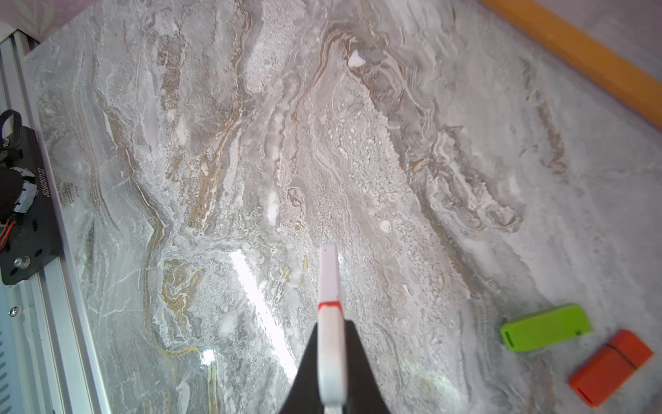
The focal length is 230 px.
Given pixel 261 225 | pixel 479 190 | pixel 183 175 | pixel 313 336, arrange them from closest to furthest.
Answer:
pixel 313 336 < pixel 479 190 < pixel 261 225 < pixel 183 175

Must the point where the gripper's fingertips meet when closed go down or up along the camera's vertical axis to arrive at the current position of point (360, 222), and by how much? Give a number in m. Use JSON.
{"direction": "up", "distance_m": 0.034}

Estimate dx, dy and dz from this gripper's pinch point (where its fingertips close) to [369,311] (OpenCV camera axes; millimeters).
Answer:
(32, 37, 105)

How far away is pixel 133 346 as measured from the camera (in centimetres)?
23.2

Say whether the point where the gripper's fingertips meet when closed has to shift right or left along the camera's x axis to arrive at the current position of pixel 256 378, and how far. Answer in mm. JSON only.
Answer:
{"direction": "left", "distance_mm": 67}

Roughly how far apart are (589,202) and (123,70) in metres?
0.548

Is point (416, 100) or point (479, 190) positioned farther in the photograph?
point (416, 100)

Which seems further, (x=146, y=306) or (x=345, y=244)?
(x=146, y=306)

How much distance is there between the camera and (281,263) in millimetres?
223

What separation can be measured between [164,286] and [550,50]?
1.452 ft

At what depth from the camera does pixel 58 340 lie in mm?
248

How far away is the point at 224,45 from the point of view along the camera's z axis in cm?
30.0

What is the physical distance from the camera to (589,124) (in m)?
0.203

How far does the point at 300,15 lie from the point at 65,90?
357 mm

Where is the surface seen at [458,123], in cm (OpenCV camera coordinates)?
(12.3, -7.2, 22.4)

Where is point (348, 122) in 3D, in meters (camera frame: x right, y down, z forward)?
(0.018, -0.079, 0.244)

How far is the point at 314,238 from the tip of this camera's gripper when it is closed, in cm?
13.1

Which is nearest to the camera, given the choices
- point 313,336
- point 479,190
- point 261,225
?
point 313,336

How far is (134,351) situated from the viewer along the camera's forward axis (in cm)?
23.0

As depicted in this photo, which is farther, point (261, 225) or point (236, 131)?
point (236, 131)

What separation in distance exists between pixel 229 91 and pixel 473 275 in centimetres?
31.7

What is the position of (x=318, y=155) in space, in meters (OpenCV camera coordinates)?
(-0.013, -0.046, 0.242)

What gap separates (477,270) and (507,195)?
67 mm

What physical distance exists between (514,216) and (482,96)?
0.111 m

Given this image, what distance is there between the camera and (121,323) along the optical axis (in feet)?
0.786

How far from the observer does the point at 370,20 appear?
0.268 metres

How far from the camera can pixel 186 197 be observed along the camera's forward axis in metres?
0.259
